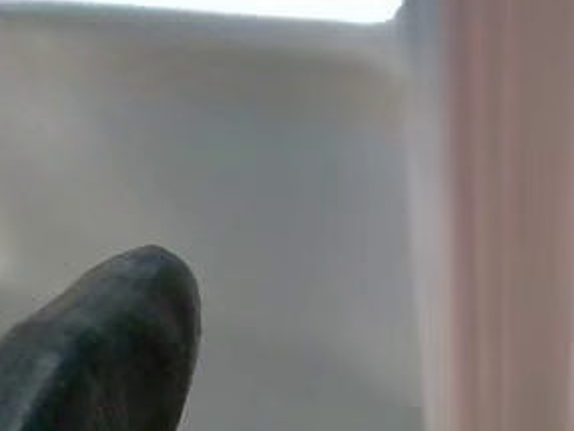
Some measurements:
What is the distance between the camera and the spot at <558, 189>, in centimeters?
21.1 cm.
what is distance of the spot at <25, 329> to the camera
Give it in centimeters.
7.7 cm.
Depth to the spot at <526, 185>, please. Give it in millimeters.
202 mm.
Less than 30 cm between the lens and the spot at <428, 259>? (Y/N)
Y.
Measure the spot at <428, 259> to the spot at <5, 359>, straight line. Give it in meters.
0.139 m.
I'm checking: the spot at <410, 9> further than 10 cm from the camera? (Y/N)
Y.
